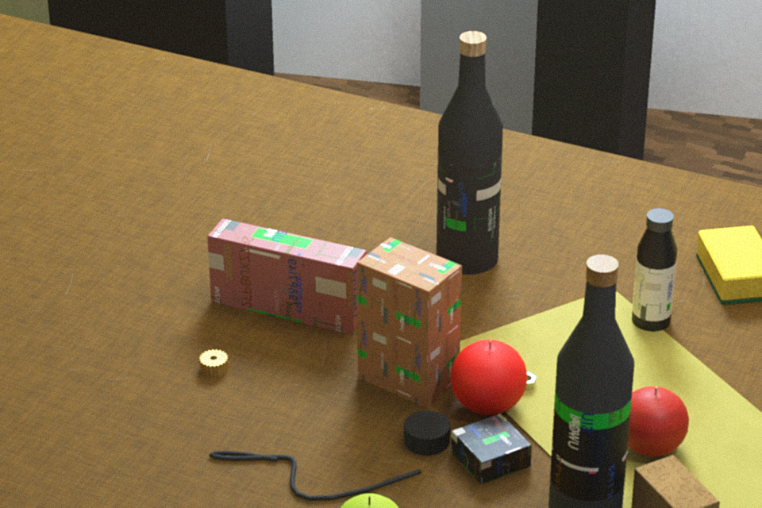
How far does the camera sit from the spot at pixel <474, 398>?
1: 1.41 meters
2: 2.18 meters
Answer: 2
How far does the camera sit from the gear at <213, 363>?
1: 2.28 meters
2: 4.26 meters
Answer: 1
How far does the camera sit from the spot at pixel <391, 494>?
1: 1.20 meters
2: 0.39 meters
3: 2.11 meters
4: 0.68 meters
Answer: 3
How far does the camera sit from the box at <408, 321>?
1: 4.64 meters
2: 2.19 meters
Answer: 2
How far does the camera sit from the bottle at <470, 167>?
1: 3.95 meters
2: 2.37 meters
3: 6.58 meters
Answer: 2
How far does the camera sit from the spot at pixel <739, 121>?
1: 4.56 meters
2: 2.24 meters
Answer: 1
